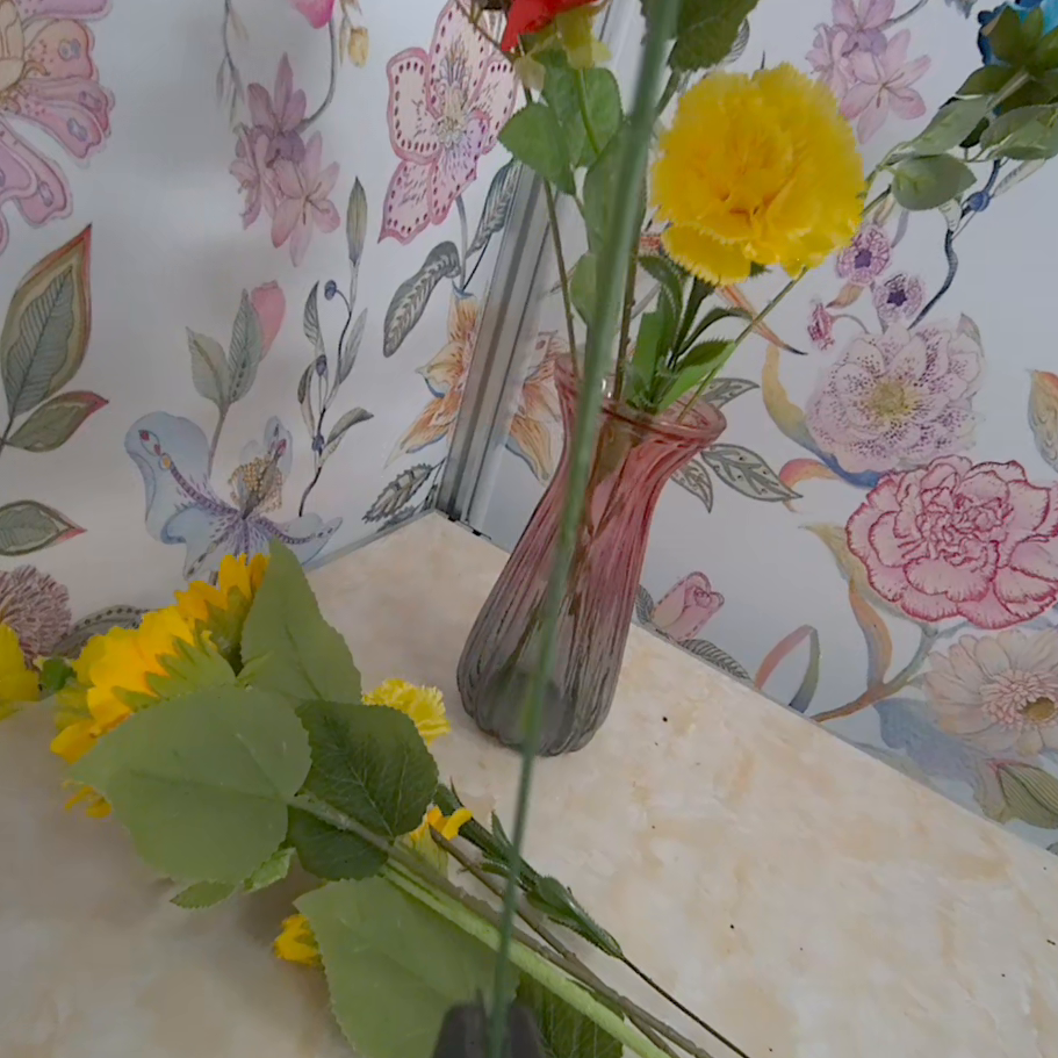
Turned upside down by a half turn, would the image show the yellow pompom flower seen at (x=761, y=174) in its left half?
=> yes
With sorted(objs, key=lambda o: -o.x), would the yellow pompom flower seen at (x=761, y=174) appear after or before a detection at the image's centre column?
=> before
